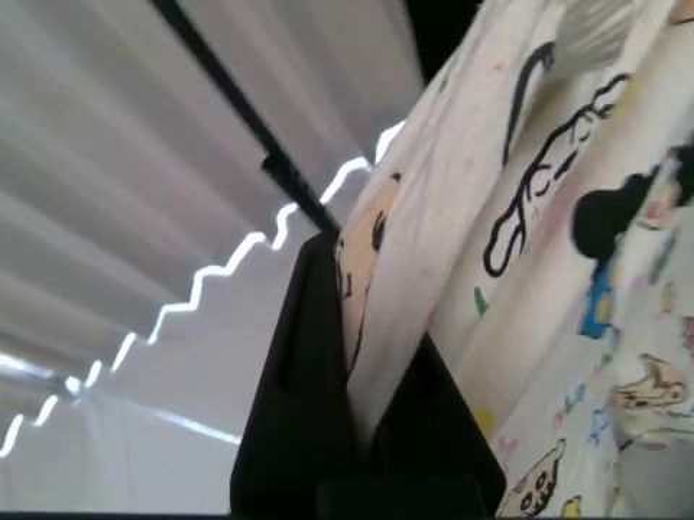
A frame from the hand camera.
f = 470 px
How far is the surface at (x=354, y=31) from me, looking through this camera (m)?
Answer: about 1.217 meters
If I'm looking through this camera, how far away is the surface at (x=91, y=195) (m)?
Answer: about 1.171 meters
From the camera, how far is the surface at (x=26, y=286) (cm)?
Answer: about 120.3 centimeters
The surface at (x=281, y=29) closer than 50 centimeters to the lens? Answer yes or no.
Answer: no
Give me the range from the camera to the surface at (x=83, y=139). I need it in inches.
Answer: about 42.4 inches
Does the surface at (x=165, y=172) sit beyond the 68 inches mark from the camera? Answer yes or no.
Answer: no
